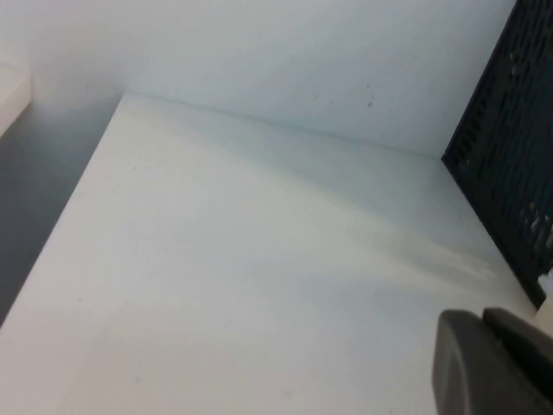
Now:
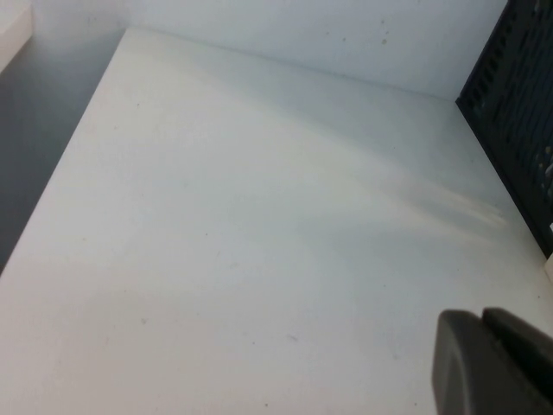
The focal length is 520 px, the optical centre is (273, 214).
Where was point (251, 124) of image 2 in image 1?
[244, 183]
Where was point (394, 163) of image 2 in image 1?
[384, 220]
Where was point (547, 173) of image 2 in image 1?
[532, 228]
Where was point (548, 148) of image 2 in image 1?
[532, 204]
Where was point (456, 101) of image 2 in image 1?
[442, 158]
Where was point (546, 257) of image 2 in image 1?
[536, 308]
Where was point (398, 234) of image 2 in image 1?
[391, 290]
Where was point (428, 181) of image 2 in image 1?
[418, 236]
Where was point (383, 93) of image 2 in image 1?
[371, 152]
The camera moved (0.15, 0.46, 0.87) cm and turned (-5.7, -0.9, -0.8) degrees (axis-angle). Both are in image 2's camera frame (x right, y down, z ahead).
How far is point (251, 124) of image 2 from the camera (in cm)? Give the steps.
Same point in image 1: (244, 183)
Lens distortion: small
With the camera's turn undone = (244, 183) rotated by (5.7, 0.9, 0.8) degrees = (253, 130)
Disparity in y = 130 − 124 = 6 px, too small to triangulate
Estimated depth ≈ 45.6 cm
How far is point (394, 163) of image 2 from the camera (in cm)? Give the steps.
Same point in image 1: (384, 220)
Lens distortion: small
With the camera's turn undone = (384, 220) rotated by (5.7, 0.9, 0.8) degrees = (393, 170)
Disparity in y = 170 − 163 = 7 px, too small to triangulate
Estimated depth ≈ 46.9 cm
